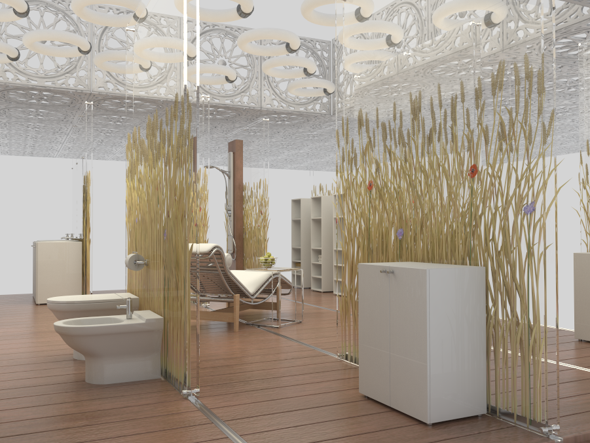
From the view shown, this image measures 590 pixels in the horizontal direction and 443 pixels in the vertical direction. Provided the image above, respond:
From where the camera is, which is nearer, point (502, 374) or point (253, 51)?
point (502, 374)

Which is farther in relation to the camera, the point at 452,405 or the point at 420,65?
the point at 420,65

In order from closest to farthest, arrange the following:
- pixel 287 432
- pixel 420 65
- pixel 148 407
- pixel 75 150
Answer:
pixel 287 432 < pixel 148 407 < pixel 420 65 < pixel 75 150

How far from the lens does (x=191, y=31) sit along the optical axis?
3299 mm

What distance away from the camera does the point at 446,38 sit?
10.2 ft

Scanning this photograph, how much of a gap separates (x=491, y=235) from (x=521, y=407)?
802 mm

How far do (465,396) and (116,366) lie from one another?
6.62ft

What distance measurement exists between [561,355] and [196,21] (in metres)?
3.40

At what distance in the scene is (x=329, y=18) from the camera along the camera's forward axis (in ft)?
19.2

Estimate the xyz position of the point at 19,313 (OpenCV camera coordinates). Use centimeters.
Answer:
(-313, 104, 656)

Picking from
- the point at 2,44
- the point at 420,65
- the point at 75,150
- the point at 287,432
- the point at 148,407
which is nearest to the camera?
the point at 287,432

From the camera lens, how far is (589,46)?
516cm

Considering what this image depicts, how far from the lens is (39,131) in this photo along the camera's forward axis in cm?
1065

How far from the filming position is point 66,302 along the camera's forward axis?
13.2ft

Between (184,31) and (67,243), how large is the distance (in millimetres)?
5094

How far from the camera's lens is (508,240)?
8.93ft

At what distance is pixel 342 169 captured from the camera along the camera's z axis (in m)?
4.08

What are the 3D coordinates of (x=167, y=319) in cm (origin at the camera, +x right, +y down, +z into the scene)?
(-76, 59, 347)

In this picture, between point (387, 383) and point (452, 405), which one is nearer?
point (452, 405)

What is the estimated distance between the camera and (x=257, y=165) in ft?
28.8

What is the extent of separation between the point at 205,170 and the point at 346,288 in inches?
143

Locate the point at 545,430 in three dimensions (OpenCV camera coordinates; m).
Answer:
(1.09, 0.91, 2.53)

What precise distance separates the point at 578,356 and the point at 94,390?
333 cm
